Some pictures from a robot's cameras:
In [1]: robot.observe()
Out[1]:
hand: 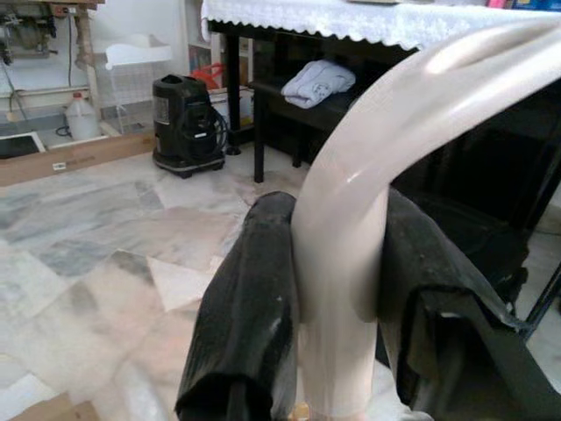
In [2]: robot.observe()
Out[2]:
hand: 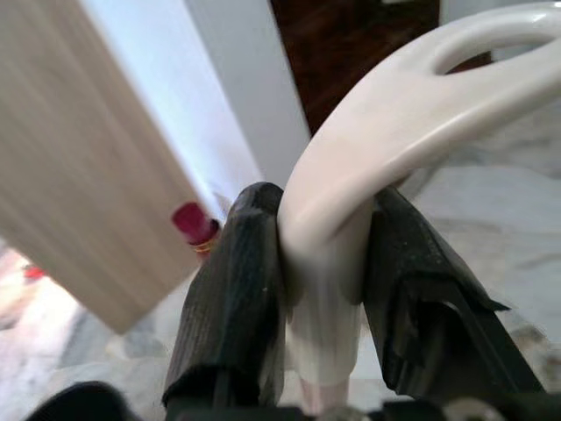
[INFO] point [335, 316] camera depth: 8.4 centimeters
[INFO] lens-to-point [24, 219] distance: 86.4 centimeters
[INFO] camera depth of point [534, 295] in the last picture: 81.6 centimeters
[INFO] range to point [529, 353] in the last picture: 75.1 centimeters
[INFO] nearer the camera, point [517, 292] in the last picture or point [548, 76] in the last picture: Point [548, 76] in the last picture
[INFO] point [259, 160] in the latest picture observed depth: 70.7 centimeters
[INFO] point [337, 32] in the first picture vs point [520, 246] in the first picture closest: Point [520, 246] in the first picture
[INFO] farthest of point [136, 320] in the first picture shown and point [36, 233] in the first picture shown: Point [36, 233] in the first picture shown
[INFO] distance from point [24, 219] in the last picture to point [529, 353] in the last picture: 119.4 centimeters
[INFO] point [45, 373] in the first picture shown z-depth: 82.8 centimeters
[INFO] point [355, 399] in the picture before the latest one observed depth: 10.0 centimeters
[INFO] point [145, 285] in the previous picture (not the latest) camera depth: 104.8 centimeters
